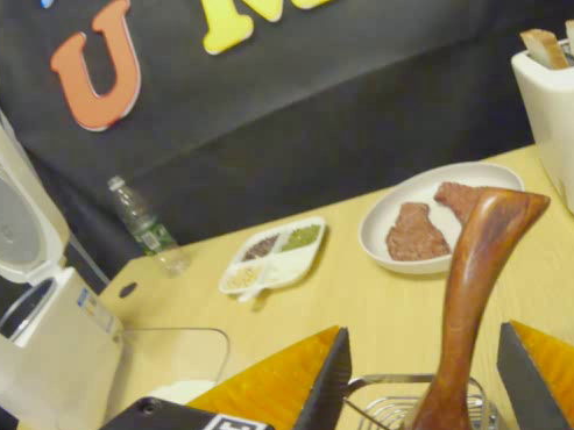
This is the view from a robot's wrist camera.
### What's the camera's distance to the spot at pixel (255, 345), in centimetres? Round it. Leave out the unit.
40

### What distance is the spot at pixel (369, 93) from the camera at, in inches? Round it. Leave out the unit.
25

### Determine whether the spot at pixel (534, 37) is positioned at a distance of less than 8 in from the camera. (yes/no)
no

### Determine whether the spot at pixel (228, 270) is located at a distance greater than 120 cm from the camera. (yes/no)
no

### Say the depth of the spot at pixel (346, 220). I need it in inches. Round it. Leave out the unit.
22

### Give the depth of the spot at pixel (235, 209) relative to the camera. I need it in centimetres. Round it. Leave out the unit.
87

